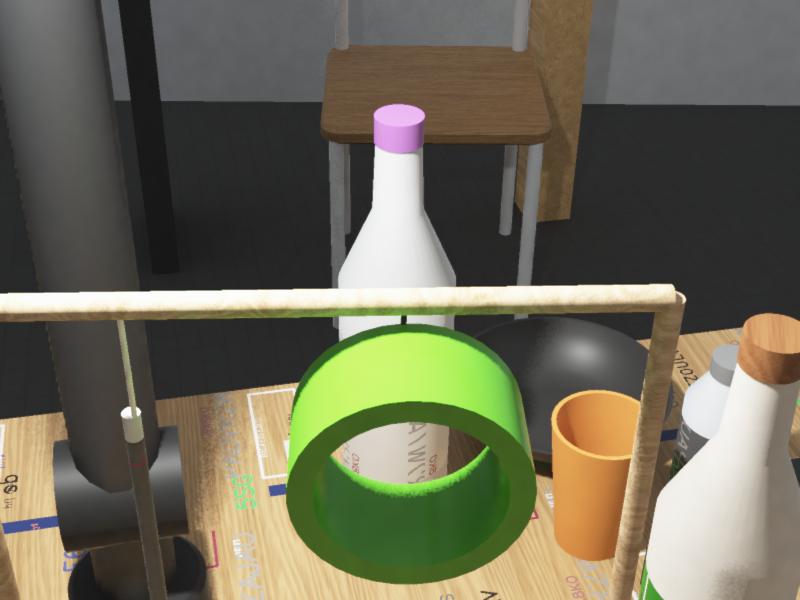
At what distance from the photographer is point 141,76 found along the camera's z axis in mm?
2358

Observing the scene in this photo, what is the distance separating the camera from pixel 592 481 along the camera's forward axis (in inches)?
29.88

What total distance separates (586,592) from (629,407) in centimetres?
12.7

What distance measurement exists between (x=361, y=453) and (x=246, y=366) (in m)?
1.575

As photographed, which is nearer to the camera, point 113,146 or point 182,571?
point 113,146

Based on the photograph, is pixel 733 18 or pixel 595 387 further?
pixel 733 18

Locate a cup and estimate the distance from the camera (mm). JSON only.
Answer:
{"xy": [589, 475], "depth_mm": 757}

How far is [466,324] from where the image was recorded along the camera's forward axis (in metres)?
2.484

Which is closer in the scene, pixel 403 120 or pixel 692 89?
pixel 403 120

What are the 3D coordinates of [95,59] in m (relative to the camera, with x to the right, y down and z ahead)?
(-0.139, -0.110, 0.537)

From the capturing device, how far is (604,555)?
2.650 feet

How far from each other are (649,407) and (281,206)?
2442 millimetres

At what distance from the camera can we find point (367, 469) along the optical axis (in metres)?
0.810

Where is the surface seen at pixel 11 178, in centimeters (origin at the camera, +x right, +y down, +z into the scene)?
(-98.3, -30.7, 298.1)

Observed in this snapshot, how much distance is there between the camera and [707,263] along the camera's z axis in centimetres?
269.3

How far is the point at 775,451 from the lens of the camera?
539 mm

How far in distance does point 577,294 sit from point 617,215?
97.00 inches

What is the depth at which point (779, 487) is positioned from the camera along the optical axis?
547mm
